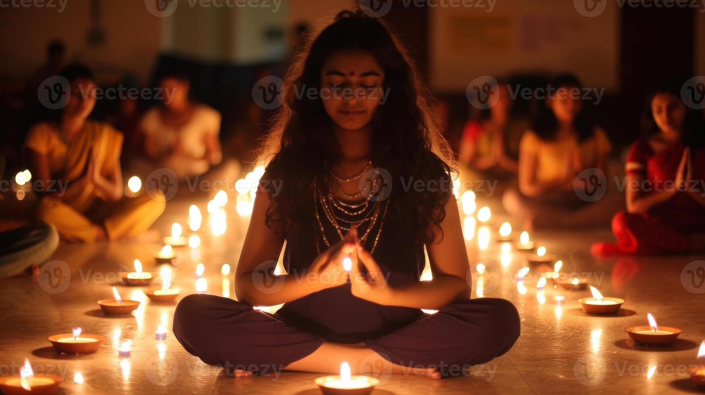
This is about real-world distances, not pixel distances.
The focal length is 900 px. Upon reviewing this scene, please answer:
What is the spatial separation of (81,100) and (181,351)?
2811mm

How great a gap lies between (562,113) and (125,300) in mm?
3924

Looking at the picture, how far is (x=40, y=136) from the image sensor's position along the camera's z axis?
536 centimetres

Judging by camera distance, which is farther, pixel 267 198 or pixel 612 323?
pixel 612 323

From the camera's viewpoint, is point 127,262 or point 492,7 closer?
point 127,262

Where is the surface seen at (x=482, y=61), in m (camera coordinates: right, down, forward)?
(1.75, -1.83, 12.01)

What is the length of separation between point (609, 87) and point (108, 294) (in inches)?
378

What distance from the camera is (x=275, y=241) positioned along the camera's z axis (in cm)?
272

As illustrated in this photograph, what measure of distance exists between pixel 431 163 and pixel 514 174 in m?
6.03

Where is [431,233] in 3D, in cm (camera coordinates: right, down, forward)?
(23, 11, 264)

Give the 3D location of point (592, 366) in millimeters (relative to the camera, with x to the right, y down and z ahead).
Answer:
(733, 518, 2738)

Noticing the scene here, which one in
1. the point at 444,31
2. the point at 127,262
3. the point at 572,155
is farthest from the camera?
the point at 444,31

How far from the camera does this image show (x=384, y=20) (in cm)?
284

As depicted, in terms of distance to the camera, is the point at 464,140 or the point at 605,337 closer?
the point at 605,337

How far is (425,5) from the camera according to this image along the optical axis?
12.1 meters

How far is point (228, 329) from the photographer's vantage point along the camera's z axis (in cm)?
254

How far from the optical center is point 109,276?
14.4 ft

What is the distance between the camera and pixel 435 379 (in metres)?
2.58

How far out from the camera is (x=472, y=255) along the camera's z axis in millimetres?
5109

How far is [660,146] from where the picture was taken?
5.14m

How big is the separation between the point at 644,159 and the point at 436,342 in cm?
304

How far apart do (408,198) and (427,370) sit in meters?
0.50

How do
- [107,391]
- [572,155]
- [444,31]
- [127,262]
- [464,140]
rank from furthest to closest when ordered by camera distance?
[444,31]
[464,140]
[572,155]
[127,262]
[107,391]
